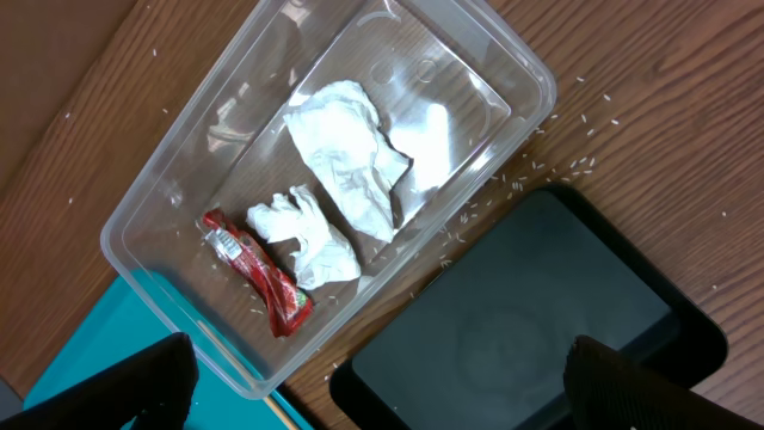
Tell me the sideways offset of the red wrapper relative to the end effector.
left: 13.2 centimeters
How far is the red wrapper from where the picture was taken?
36.6 centimeters
